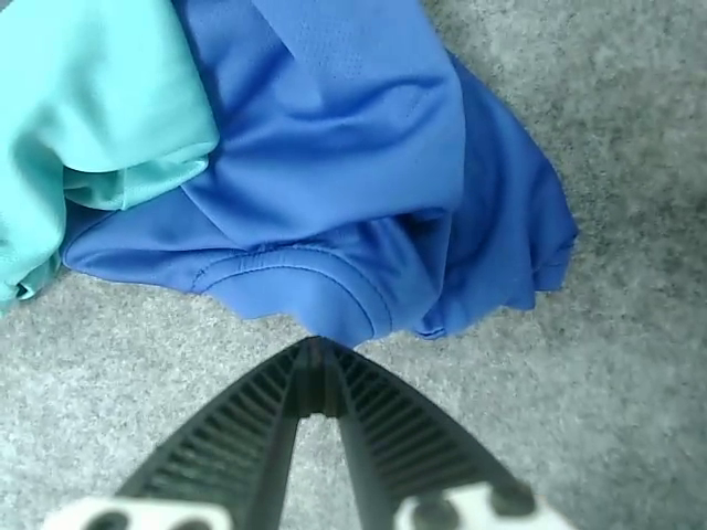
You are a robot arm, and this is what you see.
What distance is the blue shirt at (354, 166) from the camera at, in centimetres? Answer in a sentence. From the viewpoint of this photo, the blue shirt at (354, 166) is 16.1 centimeters away.
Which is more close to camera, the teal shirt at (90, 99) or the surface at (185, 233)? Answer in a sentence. Measured from the camera, the closer of the teal shirt at (90, 99) and the surface at (185, 233) is the teal shirt at (90, 99).
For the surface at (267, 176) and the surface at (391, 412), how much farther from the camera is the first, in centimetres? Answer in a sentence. Relative to the surface at (391, 412), the surface at (267, 176) is further back by 8.3 centimeters.
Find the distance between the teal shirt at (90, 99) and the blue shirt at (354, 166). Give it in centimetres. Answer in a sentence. The distance separating the teal shirt at (90, 99) and the blue shirt at (354, 166) is roughly 8.0 centimeters.
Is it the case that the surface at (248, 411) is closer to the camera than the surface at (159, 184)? yes
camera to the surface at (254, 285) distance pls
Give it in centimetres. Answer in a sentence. Seen from the camera, the surface at (254, 285) lies at a depth of 18.7 centimeters.
